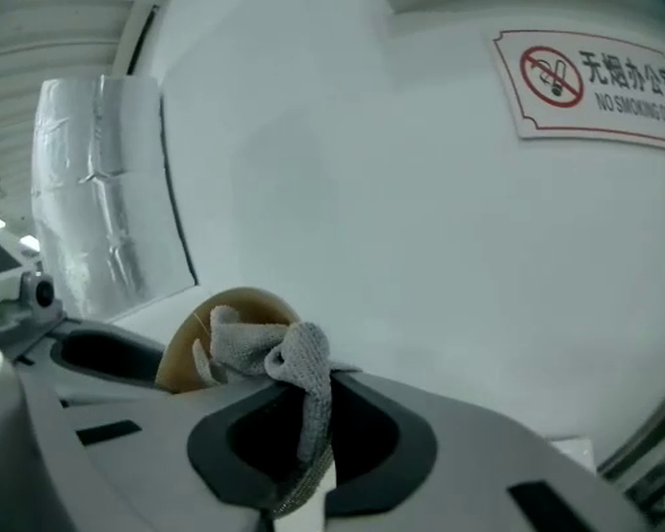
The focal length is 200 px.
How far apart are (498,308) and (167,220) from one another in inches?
27.49

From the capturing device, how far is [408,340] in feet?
0.756

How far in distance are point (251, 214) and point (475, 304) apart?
33.6 centimetres

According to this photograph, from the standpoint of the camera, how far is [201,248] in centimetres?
43.6

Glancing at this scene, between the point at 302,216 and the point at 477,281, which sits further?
the point at 302,216

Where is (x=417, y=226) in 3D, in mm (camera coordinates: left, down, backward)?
(-87, -40, -193)

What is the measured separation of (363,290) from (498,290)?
0.151 metres

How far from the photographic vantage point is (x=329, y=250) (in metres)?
0.255

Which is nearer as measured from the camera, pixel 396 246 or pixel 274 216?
pixel 396 246

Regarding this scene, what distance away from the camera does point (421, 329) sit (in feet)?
0.717

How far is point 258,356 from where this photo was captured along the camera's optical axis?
0.102m

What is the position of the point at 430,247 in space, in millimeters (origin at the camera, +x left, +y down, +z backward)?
(-100, -19, -191)

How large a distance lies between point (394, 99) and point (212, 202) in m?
0.374

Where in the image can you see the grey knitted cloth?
(283, 359)

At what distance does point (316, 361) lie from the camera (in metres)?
0.083

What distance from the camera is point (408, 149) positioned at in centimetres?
17.4

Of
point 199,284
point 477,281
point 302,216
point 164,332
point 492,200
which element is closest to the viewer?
point 492,200

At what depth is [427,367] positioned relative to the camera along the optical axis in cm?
22.5
